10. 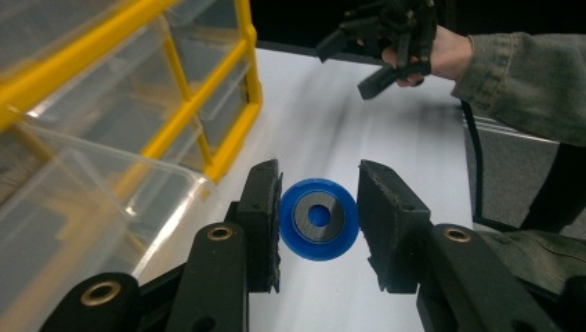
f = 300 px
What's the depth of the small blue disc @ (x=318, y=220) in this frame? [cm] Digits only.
8.8
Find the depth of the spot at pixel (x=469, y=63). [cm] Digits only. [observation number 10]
34.2
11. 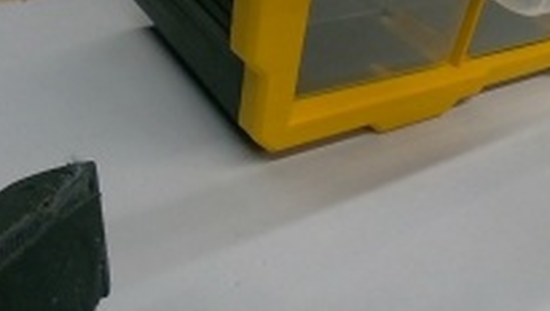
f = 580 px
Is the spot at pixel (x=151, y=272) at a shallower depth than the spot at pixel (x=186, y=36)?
Yes
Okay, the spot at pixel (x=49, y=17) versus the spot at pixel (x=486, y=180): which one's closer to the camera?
spot at pixel (x=486, y=180)
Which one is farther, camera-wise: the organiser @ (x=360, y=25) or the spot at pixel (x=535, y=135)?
spot at pixel (x=535, y=135)
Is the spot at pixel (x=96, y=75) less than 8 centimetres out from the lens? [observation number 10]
No
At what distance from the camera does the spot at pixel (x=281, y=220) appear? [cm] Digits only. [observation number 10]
8.7
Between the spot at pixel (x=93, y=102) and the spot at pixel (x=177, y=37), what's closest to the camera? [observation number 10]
spot at pixel (x=93, y=102)
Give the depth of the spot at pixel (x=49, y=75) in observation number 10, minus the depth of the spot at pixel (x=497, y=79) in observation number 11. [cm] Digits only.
-19.0
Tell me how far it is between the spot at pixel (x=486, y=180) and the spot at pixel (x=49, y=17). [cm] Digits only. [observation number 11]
26.9
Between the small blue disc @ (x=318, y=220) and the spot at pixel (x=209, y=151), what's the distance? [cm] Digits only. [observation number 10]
27.7
